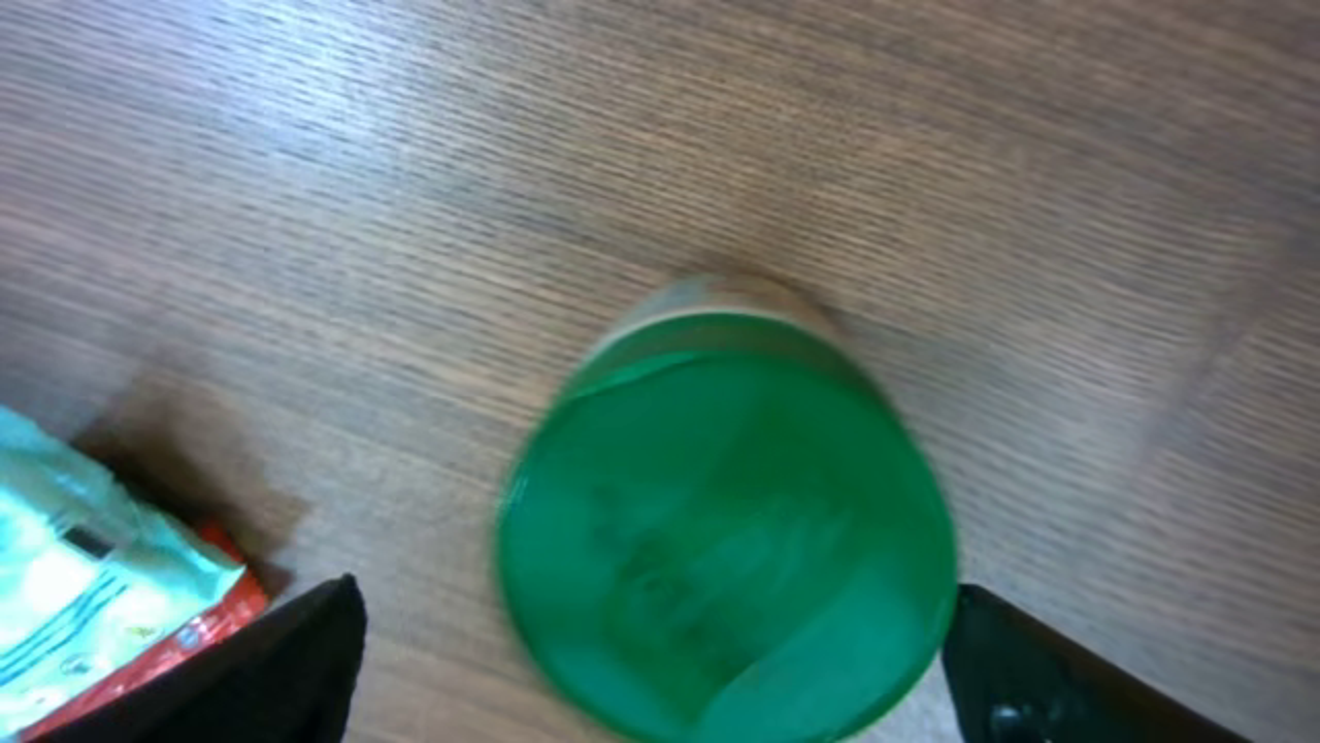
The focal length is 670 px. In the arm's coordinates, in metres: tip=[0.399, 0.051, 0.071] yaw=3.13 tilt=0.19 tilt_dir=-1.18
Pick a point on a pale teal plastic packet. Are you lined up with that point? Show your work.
Pale teal plastic packet: at (112, 574)
Spot straight below the gripper: (679, 420)
Error right in the picture ≈ -0.146 m
Error up in the picture ≈ -0.039 m
Picture right, in the arm's axes = (cos(yaw), sin(yaw)) = (cos(3.13), sin(3.13)) = (-1.000, 0.012)
Picture up, in the arm's axes = (-sin(yaw), cos(yaw)) = (-0.012, -1.000)
Move = error right × picture right + error up × picture up = -0.146 × (-1.000, 0.012) + (-0.039) × (-0.012, -1.000) = (0.146, 0.037) m
Goal = tip + move = (0.399, 0.051) + (0.146, 0.037) = (0.545, 0.088) m
Distance to move = √(0.146² + 0.037²) = 0.151 m
Lined up (within 0.02 m)? 0.151 ≥ 0.02, so no
